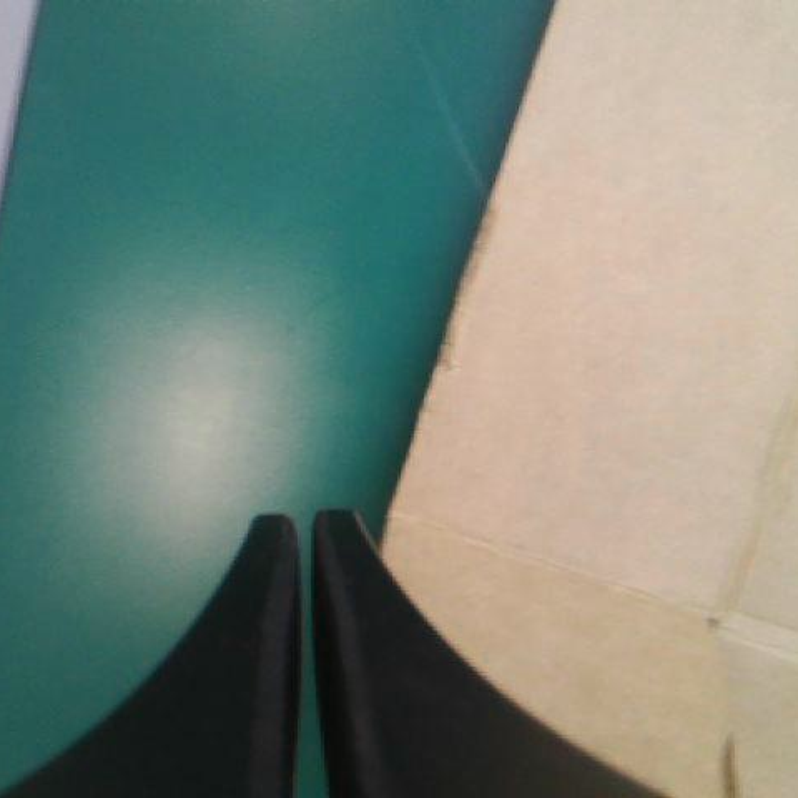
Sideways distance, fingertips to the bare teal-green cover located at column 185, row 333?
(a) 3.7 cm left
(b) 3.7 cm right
a
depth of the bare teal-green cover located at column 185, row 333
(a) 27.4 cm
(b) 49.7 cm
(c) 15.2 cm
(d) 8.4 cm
a
